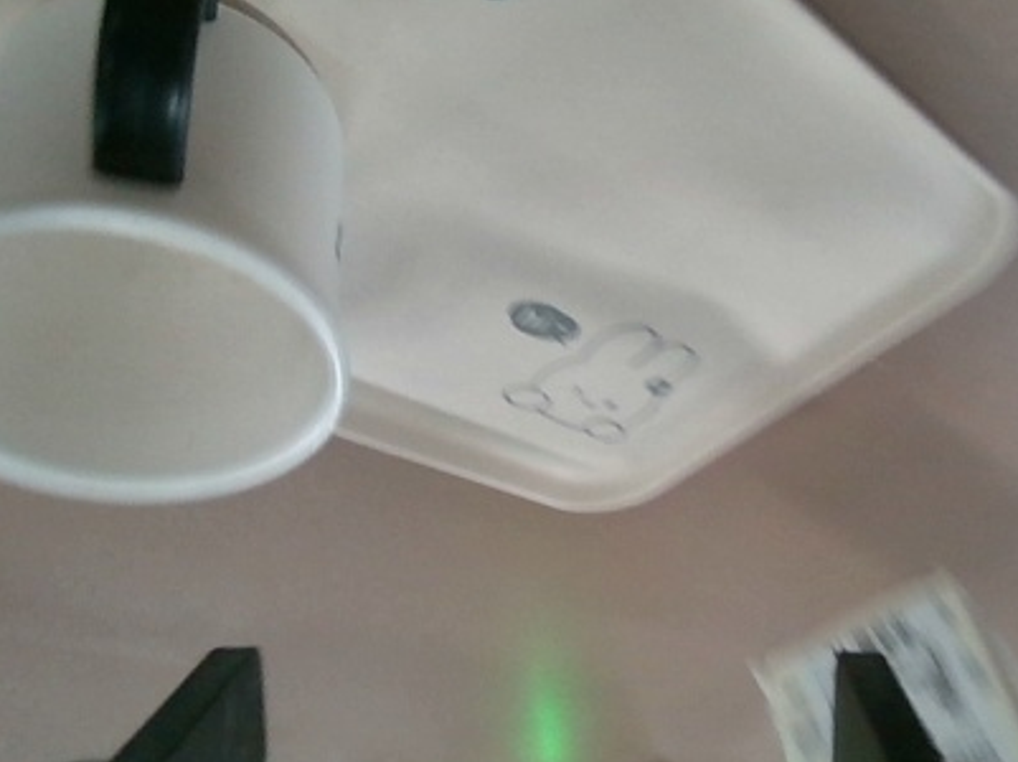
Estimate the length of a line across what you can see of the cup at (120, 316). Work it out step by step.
True span ≈ 12.2 cm
Edges: (23, 487), (279, 36)
Span in pixels = √((279 − 23)² + (487 − 36)²) = 519 px
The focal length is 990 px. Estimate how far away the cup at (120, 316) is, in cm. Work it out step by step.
Depth = focal length × true span / span in pixels = 990 × 12.2 / 519 = 23.3 cm
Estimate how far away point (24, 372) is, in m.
0.228
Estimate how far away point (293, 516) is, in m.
0.414
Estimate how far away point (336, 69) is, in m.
0.251
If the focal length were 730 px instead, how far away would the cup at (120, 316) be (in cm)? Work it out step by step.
Depth = focal length × true span / span in pixels = 730 × 12.2 / 519 = 17.2 cm
